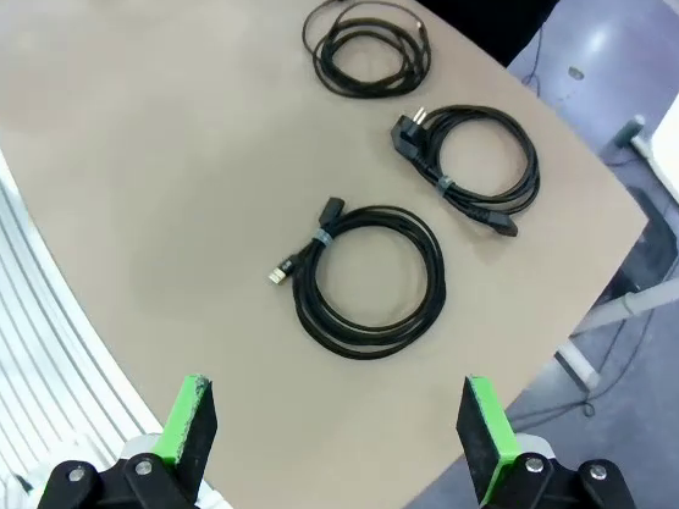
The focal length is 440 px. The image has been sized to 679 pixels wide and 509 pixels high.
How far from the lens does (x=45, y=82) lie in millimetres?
513

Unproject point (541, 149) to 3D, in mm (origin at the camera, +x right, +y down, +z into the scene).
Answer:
(254, -134, 507)

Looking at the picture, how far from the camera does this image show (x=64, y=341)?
0.54m

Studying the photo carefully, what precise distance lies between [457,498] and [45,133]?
1.35 m

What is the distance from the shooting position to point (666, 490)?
1.15m

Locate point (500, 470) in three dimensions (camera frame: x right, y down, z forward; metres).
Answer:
(0.040, 0.052, 0.094)

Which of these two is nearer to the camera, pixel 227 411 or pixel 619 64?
pixel 227 411

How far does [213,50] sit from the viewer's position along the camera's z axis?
531 millimetres

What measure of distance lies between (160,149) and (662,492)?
73.44 inches

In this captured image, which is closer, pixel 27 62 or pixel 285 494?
pixel 285 494

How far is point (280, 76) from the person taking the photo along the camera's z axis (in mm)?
520

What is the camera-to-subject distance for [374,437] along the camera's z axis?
0.40 m

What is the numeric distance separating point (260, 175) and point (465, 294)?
0.836 ft

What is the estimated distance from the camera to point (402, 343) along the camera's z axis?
0.42 m

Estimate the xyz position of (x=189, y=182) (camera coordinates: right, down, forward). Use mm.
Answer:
(-166, -82, 468)

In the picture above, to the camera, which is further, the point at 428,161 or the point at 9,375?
the point at 9,375

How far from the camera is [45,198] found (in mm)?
456

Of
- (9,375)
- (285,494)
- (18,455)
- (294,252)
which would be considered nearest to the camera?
(285,494)

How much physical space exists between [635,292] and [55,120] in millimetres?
1263

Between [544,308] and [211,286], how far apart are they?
1.165 ft

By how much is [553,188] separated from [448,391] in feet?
0.90

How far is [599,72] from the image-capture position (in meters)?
1.75

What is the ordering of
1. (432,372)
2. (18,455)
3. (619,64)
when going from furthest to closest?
(619,64)
(18,455)
(432,372)
